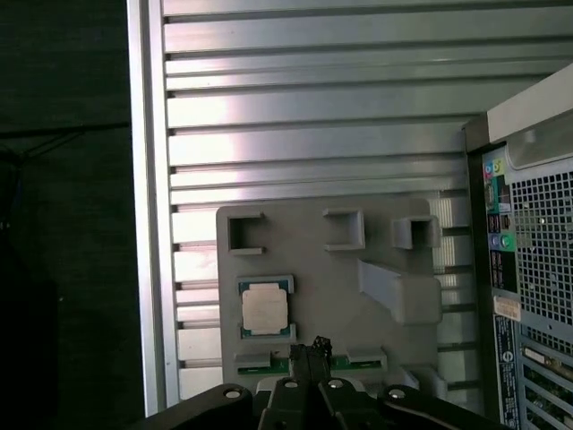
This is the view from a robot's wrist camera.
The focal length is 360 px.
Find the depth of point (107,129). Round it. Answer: Approximately 1.18 m
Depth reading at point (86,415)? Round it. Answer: Approximately 1.18 m
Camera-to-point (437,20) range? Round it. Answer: Approximately 0.37 m
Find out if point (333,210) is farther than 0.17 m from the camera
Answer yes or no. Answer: Yes
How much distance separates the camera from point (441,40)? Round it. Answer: Approximately 0.37 m
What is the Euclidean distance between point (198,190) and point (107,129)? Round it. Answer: Approximately 1.00 m
